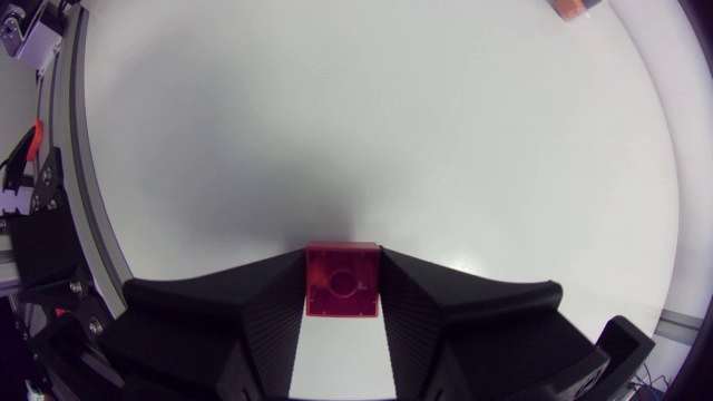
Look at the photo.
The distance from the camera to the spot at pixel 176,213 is 13.3 centimetres.
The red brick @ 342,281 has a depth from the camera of 10.3 centimetres.
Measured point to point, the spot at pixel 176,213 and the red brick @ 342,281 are 11.2 centimetres apart.
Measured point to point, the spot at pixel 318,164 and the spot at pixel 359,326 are 9.8 centimetres apart.
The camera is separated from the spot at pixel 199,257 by 13.2 centimetres.
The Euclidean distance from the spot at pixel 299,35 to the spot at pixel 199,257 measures 15.6 centimetres.
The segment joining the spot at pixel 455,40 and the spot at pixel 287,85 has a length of 12.2 centimetres.
